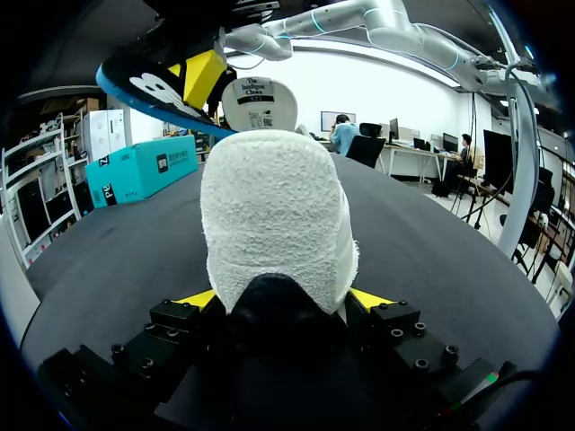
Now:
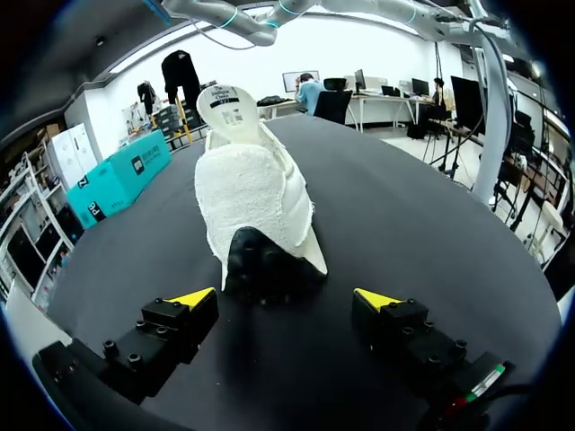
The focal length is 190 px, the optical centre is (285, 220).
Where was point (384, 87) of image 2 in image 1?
[415, 140]
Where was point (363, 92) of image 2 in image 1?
[395, 143]
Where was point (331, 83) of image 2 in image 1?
[366, 128]
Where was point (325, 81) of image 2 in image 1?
[361, 125]
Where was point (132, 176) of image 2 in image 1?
[153, 172]
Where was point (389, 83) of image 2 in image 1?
[421, 136]
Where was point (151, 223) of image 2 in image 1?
[158, 222]
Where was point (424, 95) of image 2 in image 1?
[453, 152]
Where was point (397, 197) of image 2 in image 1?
[432, 249]
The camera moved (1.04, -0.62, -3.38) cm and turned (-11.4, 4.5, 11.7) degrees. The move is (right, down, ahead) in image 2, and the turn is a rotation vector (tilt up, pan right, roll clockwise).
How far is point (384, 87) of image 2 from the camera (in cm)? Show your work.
Same point in image 1: (415, 140)
Lens distortion: too large to triangulate
Depth: about 243.7 cm
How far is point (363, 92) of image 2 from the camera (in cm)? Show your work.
Same point in image 1: (395, 143)
Lens distortion: too large to triangulate
Depth: about 247.9 cm
